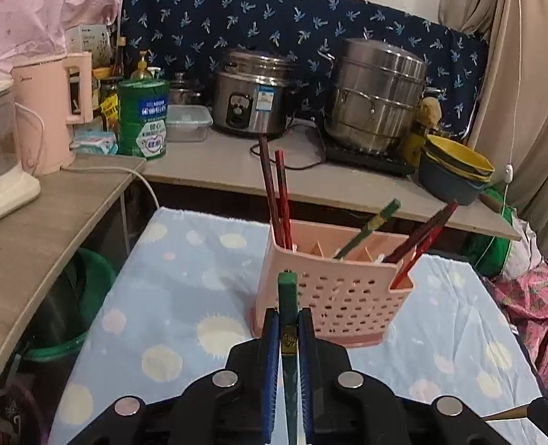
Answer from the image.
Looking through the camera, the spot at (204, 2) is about 37.3 in away.
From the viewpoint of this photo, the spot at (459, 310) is 19.2 in away.
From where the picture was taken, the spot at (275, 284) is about 13.2 in away.
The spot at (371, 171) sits 35.8 in from the camera.
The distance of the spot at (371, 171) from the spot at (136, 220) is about 27.1 in.
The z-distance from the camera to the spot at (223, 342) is 14.5 in.
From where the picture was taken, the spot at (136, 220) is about 32.4 in away.
